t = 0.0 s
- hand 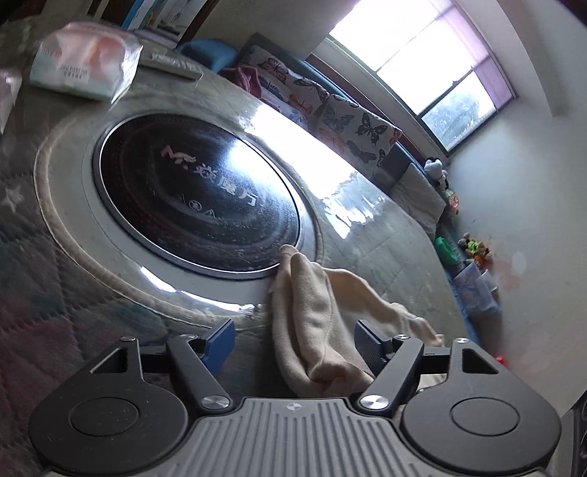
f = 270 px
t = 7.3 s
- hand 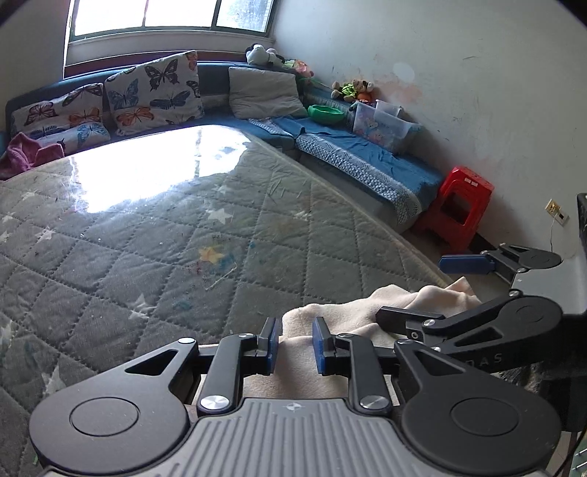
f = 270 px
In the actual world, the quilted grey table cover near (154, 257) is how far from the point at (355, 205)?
25.0 cm.

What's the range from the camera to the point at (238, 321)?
18.6 cm.

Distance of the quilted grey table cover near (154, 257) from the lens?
20.9 cm.

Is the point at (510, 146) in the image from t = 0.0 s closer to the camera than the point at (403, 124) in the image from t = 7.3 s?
No.

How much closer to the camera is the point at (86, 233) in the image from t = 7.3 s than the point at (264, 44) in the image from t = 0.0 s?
113.8 cm.

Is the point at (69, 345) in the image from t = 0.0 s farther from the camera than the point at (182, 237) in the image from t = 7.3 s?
No.

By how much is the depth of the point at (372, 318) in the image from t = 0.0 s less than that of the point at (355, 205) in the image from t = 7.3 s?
9.4 cm.

